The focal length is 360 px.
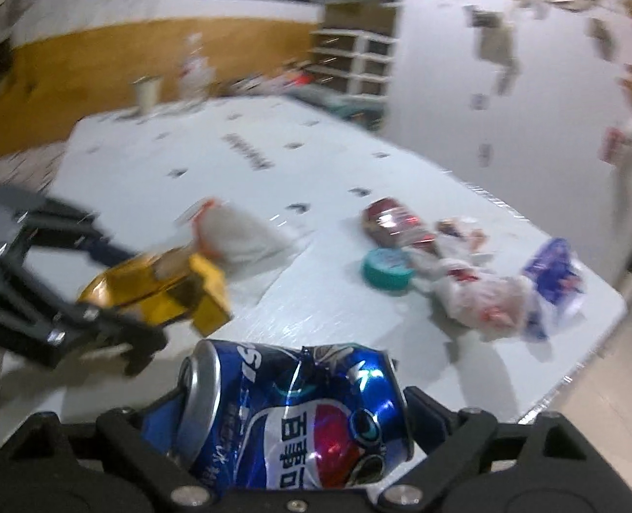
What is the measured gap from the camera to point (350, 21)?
128.7 cm

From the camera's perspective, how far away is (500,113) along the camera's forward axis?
1.040 meters

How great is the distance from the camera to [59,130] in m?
1.328

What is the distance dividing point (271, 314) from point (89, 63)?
65.23 inches

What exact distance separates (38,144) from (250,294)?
5.572ft

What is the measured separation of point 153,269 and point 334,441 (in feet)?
0.476

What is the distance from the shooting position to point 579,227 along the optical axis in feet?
2.853

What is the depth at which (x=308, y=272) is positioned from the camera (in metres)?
0.346

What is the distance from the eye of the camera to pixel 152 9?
1.266 m

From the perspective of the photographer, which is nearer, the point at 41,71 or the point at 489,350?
the point at 489,350

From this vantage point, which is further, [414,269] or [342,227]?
[342,227]

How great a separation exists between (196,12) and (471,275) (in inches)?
69.12

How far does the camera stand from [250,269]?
1.108ft

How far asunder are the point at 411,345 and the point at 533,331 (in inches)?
5.59

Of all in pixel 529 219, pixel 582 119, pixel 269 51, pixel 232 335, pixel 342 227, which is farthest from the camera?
pixel 269 51

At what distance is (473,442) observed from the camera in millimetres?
71

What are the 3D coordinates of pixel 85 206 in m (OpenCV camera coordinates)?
(-0.315, -0.079, 0.425)

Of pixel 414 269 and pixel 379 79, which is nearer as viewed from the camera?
pixel 414 269

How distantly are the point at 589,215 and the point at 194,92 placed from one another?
1.157 meters

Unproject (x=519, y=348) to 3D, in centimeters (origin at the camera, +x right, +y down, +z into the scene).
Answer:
(18.6, 7.8, 28.5)

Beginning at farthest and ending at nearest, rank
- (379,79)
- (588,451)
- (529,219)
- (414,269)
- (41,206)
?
(379,79) → (529,219) → (414,269) → (41,206) → (588,451)

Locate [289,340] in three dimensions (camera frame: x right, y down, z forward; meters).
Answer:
(-0.020, 0.063, 0.268)

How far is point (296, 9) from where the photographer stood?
5.283ft
